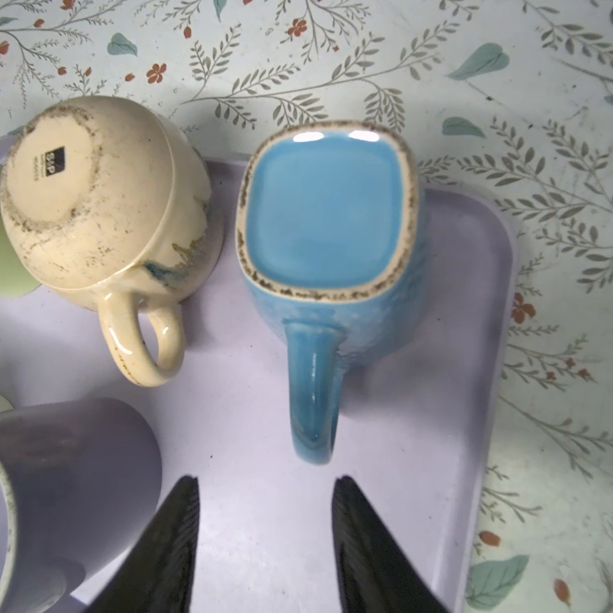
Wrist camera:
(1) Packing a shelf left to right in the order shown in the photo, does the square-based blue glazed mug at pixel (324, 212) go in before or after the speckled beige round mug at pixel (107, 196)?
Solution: after
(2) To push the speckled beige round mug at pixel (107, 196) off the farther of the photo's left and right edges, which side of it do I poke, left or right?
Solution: left
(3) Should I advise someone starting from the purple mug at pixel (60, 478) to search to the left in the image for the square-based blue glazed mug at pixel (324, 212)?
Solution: no
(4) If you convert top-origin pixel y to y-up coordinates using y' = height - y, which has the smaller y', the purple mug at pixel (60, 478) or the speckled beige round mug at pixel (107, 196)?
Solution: the purple mug
